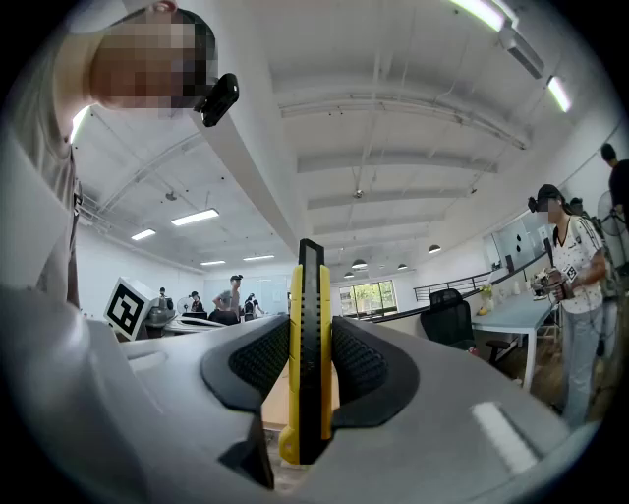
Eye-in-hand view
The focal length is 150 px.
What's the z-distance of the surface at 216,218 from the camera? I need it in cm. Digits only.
389.3
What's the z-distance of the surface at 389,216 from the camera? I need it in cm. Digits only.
495.4
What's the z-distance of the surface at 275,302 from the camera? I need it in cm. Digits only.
564.6
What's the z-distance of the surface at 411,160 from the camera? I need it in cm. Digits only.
246.9
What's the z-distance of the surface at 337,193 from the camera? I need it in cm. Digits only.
367.6
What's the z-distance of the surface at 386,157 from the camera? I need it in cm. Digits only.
249.5
